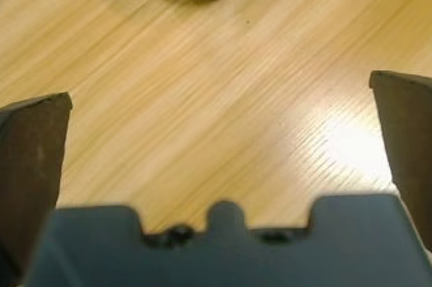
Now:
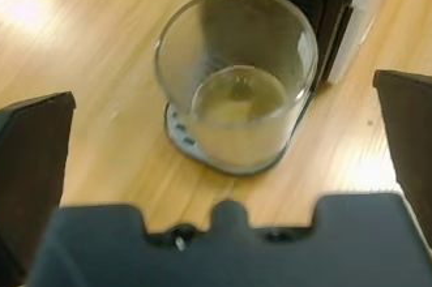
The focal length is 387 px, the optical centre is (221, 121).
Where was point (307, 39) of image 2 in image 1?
out of view
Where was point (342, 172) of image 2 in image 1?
[268, 20]
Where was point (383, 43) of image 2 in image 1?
out of view
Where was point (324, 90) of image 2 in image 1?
out of view
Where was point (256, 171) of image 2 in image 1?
out of view
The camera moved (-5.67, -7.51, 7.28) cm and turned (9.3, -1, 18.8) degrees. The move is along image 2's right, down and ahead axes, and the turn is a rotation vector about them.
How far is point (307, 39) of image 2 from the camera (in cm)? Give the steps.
In image 1: out of view, so can't triangulate
Estimated depth: about 17.6 cm
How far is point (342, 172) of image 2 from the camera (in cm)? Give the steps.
In image 1: (268, 20)
Lens distortion: small
Corrected for the turn = (268, 20) rotated by (-9.3, 1, -18.8) degrees = (249, 73)
Parallax in y = 73 - 172 = -99 px
Pixels from centre = 73 - 121 = -48 px
Depth = (focal length * move down - pixels from centre * move ahead) / parallax = (387 * (-7.51) - (-48) * 7.28) / (-99) = (-2906.37 - (-349.44)) / (-99) = -2556.93 / (-99) = 25.8 cm
